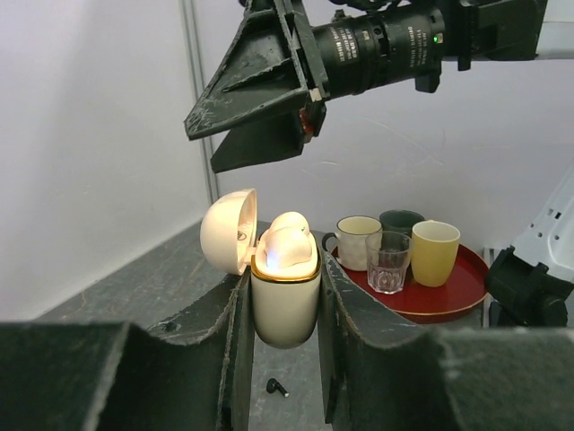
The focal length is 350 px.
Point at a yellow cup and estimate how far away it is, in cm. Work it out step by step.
Pixel: (435, 253)
Edge pixels: (428, 287), (437, 221)
Size in the image = sqrt((437 - 428)^2 + (287 - 221)^2) = 67 px
Real size ≈ 12.2 cm
Distance from the camera = focal length * real size / size in the image = 350 * 12.2 / 67 = 63.7 cm
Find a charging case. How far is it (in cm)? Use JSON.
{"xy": [285, 314], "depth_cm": 10.5}
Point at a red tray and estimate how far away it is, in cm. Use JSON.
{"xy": [453, 301], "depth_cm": 60.6}
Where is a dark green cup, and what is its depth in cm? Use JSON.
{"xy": [401, 220], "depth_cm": 71.4}
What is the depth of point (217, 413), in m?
0.067
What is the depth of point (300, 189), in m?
0.917
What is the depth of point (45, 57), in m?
0.602
